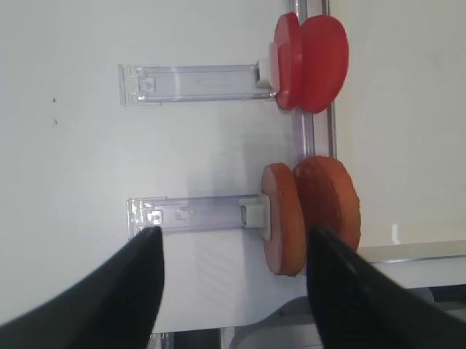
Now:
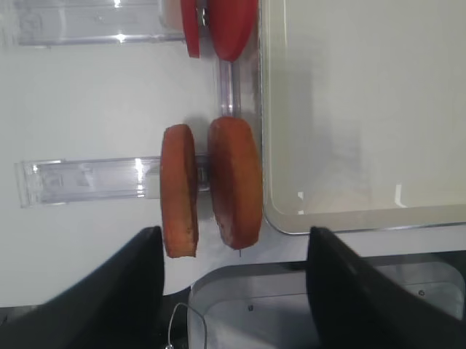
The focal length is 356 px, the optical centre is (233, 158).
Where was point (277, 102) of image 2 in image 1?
[344, 148]
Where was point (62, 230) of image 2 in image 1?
hidden
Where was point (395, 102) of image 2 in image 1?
[441, 149]
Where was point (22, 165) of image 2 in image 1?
[131, 201]
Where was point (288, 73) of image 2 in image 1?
[352, 124]
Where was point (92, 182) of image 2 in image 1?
[188, 217]
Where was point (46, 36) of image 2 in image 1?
[159, 96]
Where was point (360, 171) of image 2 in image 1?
[416, 208]
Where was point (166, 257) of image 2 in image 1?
[249, 287]
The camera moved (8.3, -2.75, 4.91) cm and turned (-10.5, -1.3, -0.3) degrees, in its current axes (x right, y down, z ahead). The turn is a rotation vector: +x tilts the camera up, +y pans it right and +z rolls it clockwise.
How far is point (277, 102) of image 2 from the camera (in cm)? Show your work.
Same point in image 1: (344, 148)
Lens distortion: small
Corrected for the turn = (344, 148) rotated by (10.5, 1.3, 0.3) degrees = (356, 82)
Shift in x = 356 - 277 = 79 px
Pixels from centre = 356 - 233 = 123 px
Depth = (focal length * move right - pixels from centre * move ahead) / shift = (356 * 8.3 - 123 * 4.91) / 79 = (2954.8 - 603.93) / 79 = 2350.87 / 79 = 29.8 cm
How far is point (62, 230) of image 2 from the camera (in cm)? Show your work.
Same point in image 1: hidden, so can't triangulate
Depth by eye ≈ 30.8 cm
